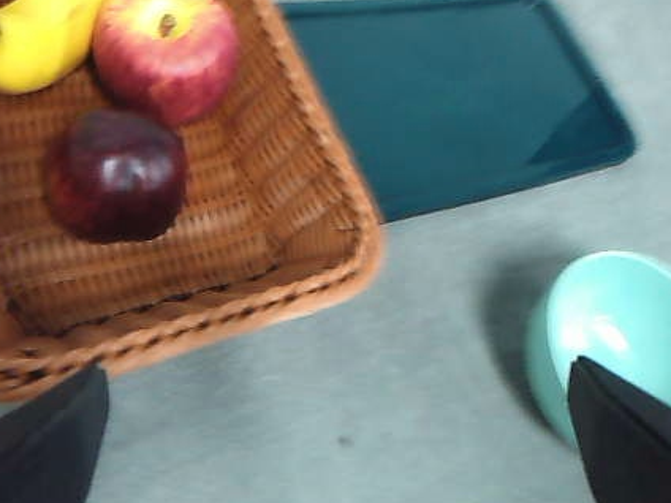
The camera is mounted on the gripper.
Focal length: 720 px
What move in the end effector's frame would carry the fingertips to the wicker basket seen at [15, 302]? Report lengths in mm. Left 145 millimetres; down 80 millimetres; forward 179 millimetres
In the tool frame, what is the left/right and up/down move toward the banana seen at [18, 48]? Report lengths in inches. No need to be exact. Left 6 inches; up 1 inch
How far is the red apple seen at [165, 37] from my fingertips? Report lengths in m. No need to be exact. Roughly 0.25 metres
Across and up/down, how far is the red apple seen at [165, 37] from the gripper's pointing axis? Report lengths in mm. Left 83 millimetres; up 28 millimetres
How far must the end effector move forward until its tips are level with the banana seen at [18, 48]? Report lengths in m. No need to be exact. Roughly 0.21 metres
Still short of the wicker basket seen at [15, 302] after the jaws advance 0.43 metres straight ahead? Nope
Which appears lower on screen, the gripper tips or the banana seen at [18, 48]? The gripper tips
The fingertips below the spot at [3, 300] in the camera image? Yep
